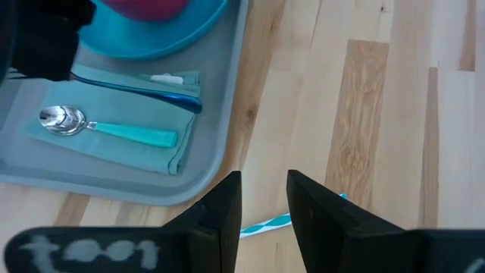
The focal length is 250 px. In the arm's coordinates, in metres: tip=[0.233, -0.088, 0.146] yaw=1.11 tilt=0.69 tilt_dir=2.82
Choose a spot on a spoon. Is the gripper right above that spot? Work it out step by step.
Spoon: at (61, 118)
Where the gripper would land: (272, 206)
Offset right in the image ~ -0.256 m
Offset up in the image ~ 0.105 m
Image right, in the arm's axes = (cos(yaw), sin(yaw)) = (cos(1.11), sin(1.11)) = (0.445, 0.896)
Image up, in the arm's axes = (-sin(yaw), cos(yaw)) = (-0.896, 0.445)
Move = offset right * image right + offset up * image up = -0.256 * (0.445, 0.896) + 0.105 * (-0.896, 0.445) = (-0.208, -0.183) m
New position = tip + move = (0.233, -0.088) + (-0.208, -0.183) = (0.025, -0.271) m
Length of the move = sqrt((-0.208)**2 + (-0.183)**2) = 0.277 m
Lined up (within 0.02 m)? 0.277 >= 0.02, so no
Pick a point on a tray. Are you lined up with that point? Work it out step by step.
Tray: at (39, 164)
Where the gripper would land: (272, 206)
Offset right in the image ~ -0.295 m
Offset up in the image ~ 0.053 m
Image right, in the arm's axes = (cos(yaw), sin(yaw)) = (cos(1.11), sin(1.11)) = (0.445, 0.896)
Image up, in the arm's axes = (-sin(yaw), cos(yaw)) = (-0.896, 0.445)
Move = offset right * image right + offset up * image up = -0.295 * (0.445, 0.896) + 0.053 * (-0.896, 0.445) = (-0.179, -0.241) m
New position = tip + move = (0.233, -0.088) + (-0.179, -0.241) = (0.054, -0.329) m
Length of the move = sqrt((-0.179)**2 + (-0.241)**2) = 0.300 m
Lined up (within 0.02 m)? 0.300 >= 0.02, so no
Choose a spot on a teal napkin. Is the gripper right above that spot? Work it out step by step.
Teal napkin: at (108, 105)
Where the gripper would land: (272, 206)
Offset right in the image ~ -0.207 m
Offset up in the image ~ 0.126 m
Image right, in the arm's axes = (cos(yaw), sin(yaw)) = (cos(1.11), sin(1.11)) = (0.445, 0.896)
Image up, in the arm's axes = (-sin(yaw), cos(yaw)) = (-0.896, 0.445)
Move = offset right * image right + offset up * image up = -0.207 * (0.445, 0.896) + 0.126 * (-0.896, 0.445) = (-0.205, -0.129) m
New position = tip + move = (0.233, -0.088) + (-0.205, -0.129) = (0.028, -0.217) m
Length of the move = sqrt((-0.205)**2 + (-0.129)**2) = 0.242 m
Lined up (within 0.02 m)? 0.242 >= 0.02, so no
